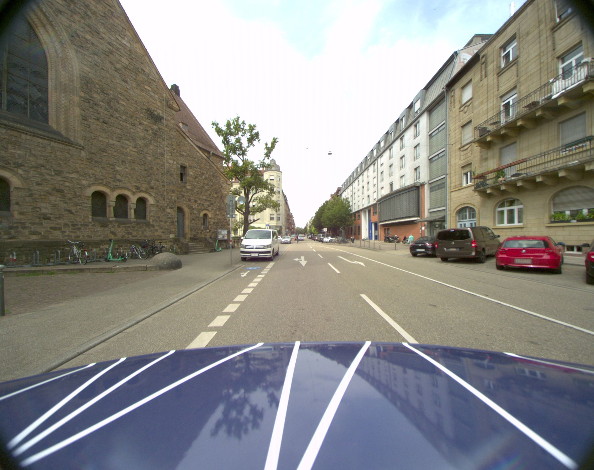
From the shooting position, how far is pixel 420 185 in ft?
81.7

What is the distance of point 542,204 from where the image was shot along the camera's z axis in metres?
12.2

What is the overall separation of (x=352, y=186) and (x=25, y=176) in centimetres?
5650

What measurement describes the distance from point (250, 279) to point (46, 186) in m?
10.5

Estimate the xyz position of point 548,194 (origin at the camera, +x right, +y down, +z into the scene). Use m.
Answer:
(14.24, -2.42, 11.87)

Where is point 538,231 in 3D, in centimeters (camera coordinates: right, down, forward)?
(1424, -35, 1235)

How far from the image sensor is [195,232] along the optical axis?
58.3ft

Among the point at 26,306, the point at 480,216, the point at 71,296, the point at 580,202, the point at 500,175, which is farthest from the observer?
the point at 480,216

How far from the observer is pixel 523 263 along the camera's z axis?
7.91 metres

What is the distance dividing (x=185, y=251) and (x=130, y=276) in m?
6.44

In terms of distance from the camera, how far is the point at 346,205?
51.8 meters

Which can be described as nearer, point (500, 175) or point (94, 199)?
point (94, 199)

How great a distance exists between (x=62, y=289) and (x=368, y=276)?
393 inches

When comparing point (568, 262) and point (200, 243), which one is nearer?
point (568, 262)

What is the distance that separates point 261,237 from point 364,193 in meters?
38.4

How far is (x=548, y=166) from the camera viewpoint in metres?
11.9

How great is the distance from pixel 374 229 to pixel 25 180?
4273cm

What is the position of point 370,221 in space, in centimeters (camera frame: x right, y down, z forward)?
(1560, -336, 4511)

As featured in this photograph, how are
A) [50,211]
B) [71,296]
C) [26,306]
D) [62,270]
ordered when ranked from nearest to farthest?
[26,306] < [71,296] < [62,270] < [50,211]

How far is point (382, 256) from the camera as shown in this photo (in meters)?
16.3

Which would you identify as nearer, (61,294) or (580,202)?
(61,294)

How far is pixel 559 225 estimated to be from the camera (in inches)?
448

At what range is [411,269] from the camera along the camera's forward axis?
10.1 metres
